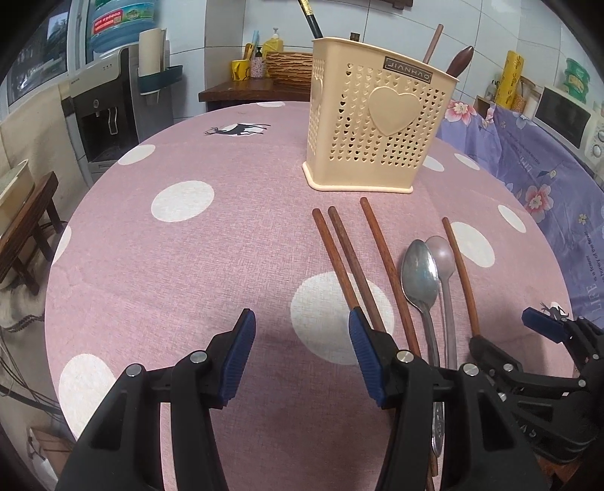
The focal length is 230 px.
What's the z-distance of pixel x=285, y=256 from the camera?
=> 17.5 centimetres
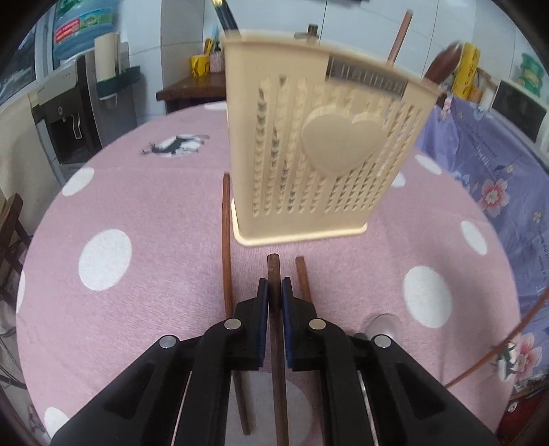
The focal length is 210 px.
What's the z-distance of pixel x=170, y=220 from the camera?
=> 18.9 centimetres
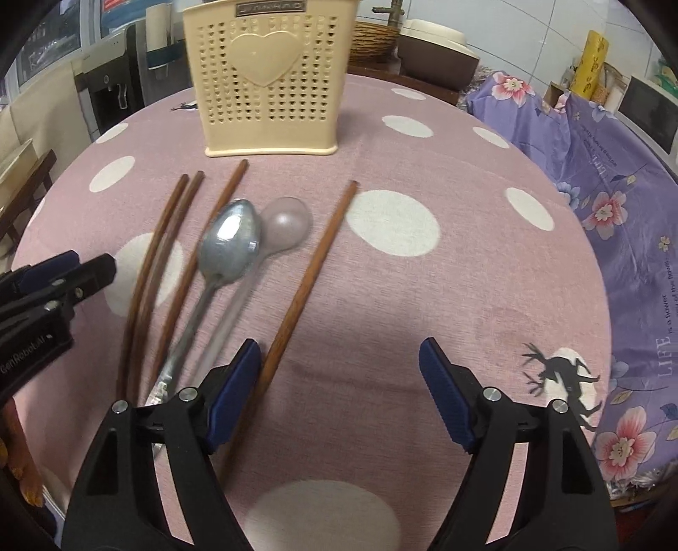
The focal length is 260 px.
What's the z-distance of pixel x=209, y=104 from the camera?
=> 17.2 centimetres
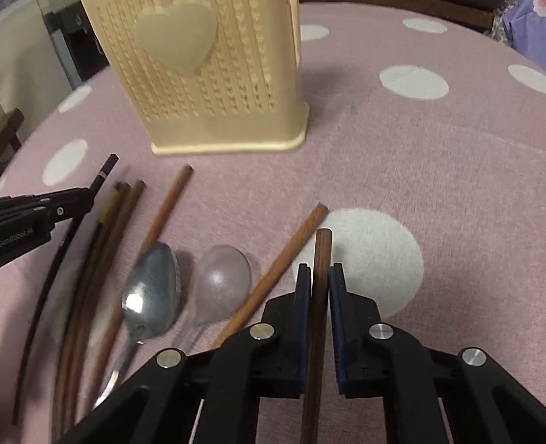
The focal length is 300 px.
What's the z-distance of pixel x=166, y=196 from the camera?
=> 21.2 centimetres
